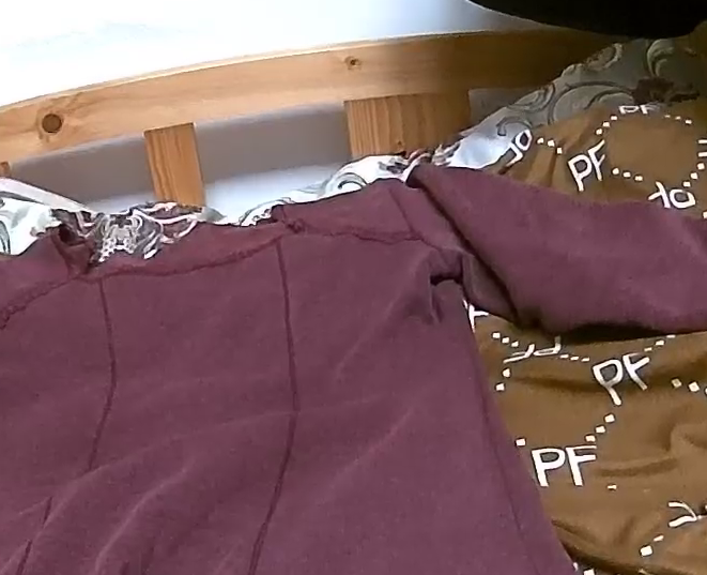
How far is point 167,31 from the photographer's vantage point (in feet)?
2.48

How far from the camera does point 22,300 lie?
552 millimetres

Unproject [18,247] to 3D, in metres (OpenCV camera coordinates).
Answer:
(-0.294, -0.044, 0.672)

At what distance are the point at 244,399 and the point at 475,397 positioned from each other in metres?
0.14

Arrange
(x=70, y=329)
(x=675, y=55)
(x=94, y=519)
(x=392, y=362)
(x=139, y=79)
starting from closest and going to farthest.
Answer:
(x=94, y=519)
(x=392, y=362)
(x=70, y=329)
(x=675, y=55)
(x=139, y=79)

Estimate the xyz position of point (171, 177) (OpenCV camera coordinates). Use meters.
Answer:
(-0.167, -0.107, 0.738)

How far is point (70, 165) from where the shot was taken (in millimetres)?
735

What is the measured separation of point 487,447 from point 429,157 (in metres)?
0.37

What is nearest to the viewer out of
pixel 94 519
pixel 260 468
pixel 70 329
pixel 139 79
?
pixel 94 519

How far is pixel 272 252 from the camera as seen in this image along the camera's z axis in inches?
22.31

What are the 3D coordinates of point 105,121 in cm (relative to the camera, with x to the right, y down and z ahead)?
(-22.4, -16.1, 71.4)

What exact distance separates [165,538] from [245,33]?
22.22 inches

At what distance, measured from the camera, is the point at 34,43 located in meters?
0.74

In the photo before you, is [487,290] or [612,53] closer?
[487,290]

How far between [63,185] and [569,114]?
0.47m

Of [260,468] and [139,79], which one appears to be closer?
[260,468]

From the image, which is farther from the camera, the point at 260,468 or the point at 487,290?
the point at 487,290

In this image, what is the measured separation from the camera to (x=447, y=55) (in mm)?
730

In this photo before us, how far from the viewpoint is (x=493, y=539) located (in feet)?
1.05

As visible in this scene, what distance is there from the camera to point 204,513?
35.5 cm

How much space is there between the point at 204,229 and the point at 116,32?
0.27 meters

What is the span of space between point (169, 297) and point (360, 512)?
25.2 centimetres

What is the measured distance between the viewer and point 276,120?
74.9 centimetres
